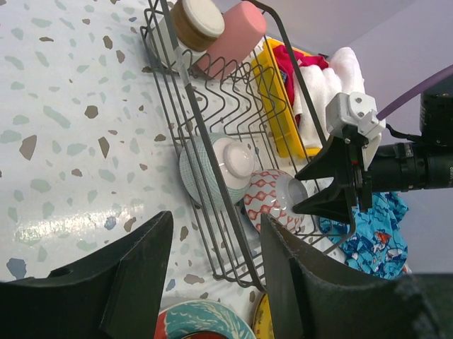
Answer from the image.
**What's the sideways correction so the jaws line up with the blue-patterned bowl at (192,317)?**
Probably 4 centimeters left.

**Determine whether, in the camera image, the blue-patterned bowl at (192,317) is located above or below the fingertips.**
In the camera image, the blue-patterned bowl at (192,317) is below the fingertips.

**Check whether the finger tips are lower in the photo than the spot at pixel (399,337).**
No.

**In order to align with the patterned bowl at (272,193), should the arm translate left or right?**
The patterned bowl at (272,193)? right.

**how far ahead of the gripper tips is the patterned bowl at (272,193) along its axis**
Approximately 16 centimeters.

